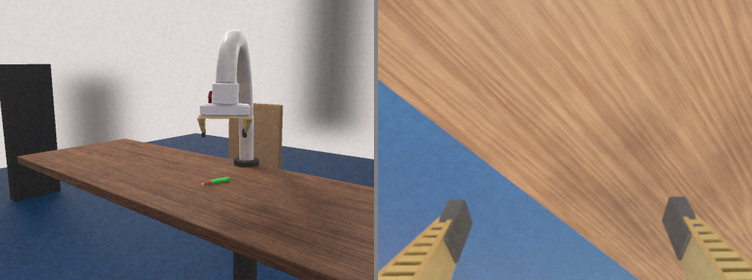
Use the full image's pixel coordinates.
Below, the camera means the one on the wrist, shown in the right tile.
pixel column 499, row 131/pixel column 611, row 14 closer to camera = pixel column 611, row 14
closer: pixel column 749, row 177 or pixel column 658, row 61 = pixel column 658, row 61
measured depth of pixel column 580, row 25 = 23 centimeters
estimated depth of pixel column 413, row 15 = 23 centimeters
